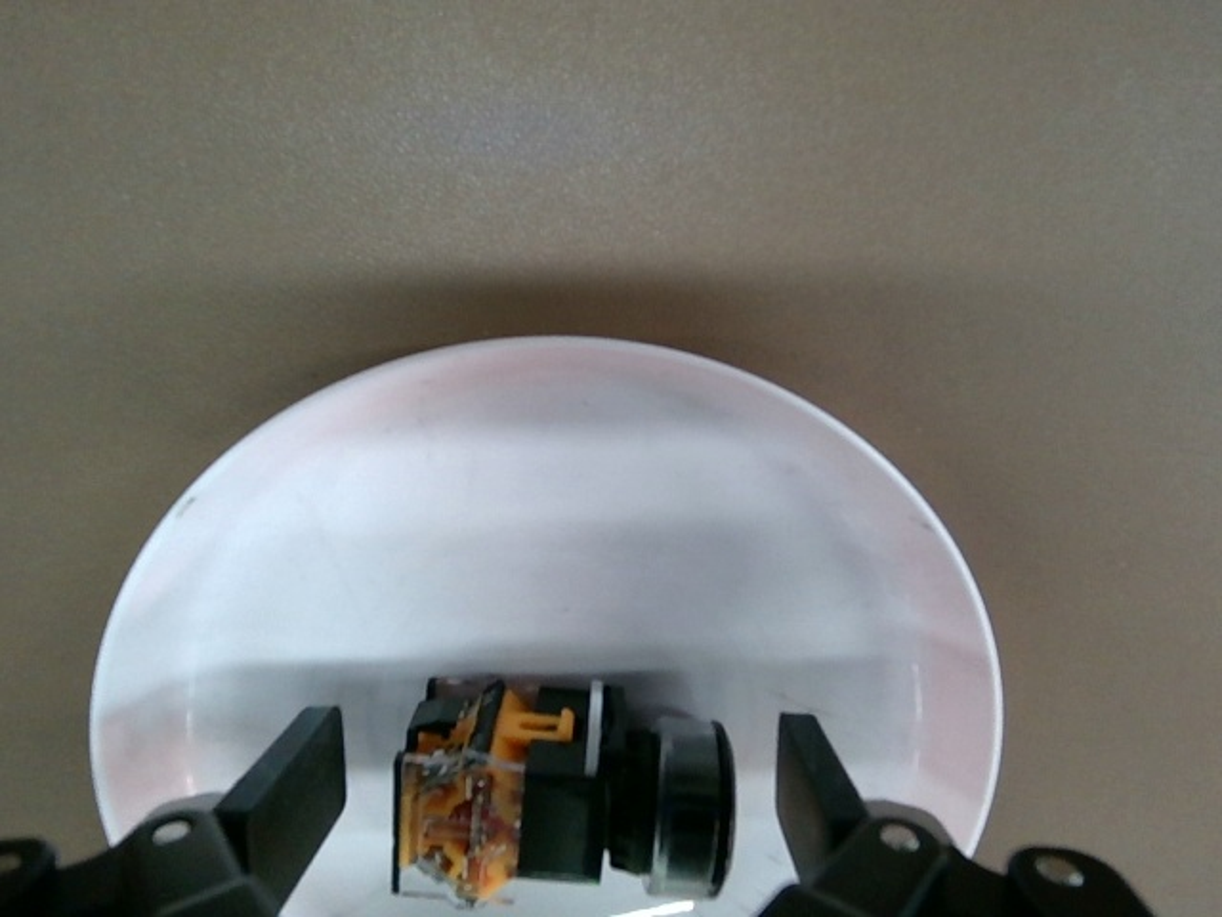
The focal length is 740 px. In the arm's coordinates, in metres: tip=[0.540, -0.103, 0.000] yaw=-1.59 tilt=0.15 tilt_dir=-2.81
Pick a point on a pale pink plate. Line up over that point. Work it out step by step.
Pale pink plate: pixel (554, 478)
Where the gripper would land: (566, 731)
Offset right in the image ≈ -0.001 m
Offset up in the image ≈ 0.058 m
Image right, in the arm's axes = (cos(yaw), sin(yaw)) = (cos(-1.59), sin(-1.59)) = (-0.019, -1.000)
Image up, in the arm's axes = (-sin(yaw), cos(yaw)) = (1.000, -0.019)
Move = offset right × image right + offset up × image up = -0.001 × (-0.019, -1.000) + 0.058 × (1.000, -0.019) = (0.058, 0.000) m
New position = tip + move = (0.540, -0.103) + (0.058, 0.000) = (0.598, -0.103) m
Distance to move = √(0.058² + 0.000²) = 0.058 m
Lined up before moving (within 0.02 m)? 0.058 ≥ 0.02, so no
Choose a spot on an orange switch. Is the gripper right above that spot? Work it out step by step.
Orange switch: pixel (554, 784)
Where the gripper would land: (566, 731)
Offset right in the image ≈ -0.002 m
Offset up in the image ≈ 0.005 m, after correcting for the viewing angle (in raw pixels, the point is below the landing spot)
Image right, in the arm's axes = (cos(yaw), sin(yaw)) = (cos(-1.59), sin(-1.59)) = (-0.019, -1.000)
Image up, in the arm's axes = (-sin(yaw), cos(yaw)) = (1.000, -0.019)
Move = offset right × image right + offset up × image up = -0.002 × (-0.019, -1.000) + 0.005 × (1.000, -0.019) = (0.005, 0.002) m
New position = tip + move = (0.540, -0.103) + (0.005, 0.002) = (0.545, -0.101) m
Distance to move = √(0.005² + 0.002²) = 0.005 m
Lined up (within 0.02 m)? 0.005 < 0.02, so yes
